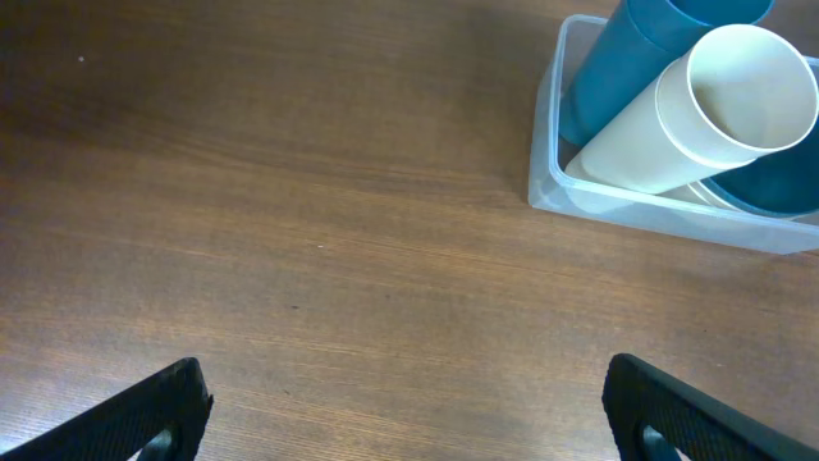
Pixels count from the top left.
| the container located at <561, 194> offset from the jaw tips along pointing direction | 294 mm |
| the blue cup located at <655, 27> horizontal side vs hand | right |
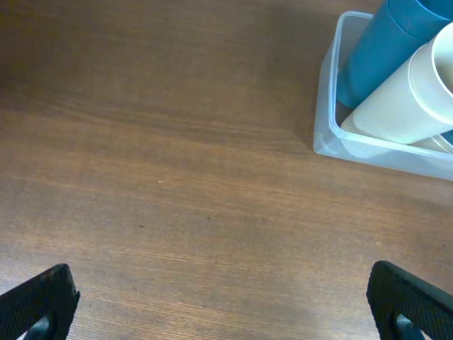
| the container located at <341, 144> offset from the jaw tips along pointing direction | 296 mm |
| the container located at <341, 144> horizontal side vs hand | right |
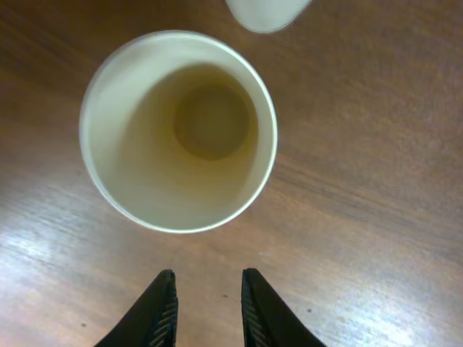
| the cup offset from the jaw tips along pointing direction | 224 mm |
| the cup horizontal side vs hand | left |
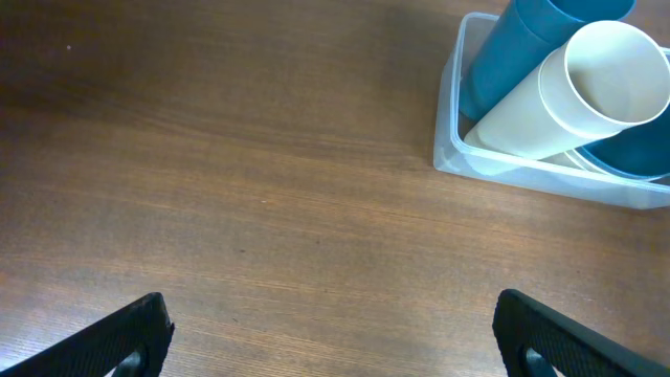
| the blue cup located at <538, 24> offset from the jaw tips along pointing direction | 265 mm |
| the blue cup located at <538, 24> horizontal side vs hand | right |
